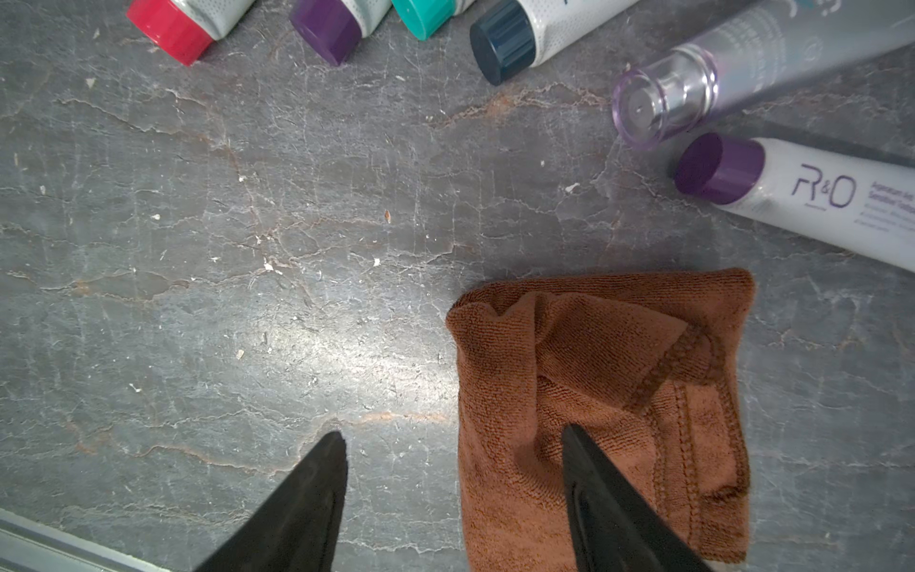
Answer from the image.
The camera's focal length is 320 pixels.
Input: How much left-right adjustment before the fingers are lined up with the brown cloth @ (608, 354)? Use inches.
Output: It's 2.6 in right.
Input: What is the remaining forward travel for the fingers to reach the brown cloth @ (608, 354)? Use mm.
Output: Approximately 48 mm.
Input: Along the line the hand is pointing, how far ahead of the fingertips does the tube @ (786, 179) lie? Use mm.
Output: 79 mm ahead.
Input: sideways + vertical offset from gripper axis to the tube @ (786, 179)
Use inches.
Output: Go 5.6 in right and 2.5 in up.
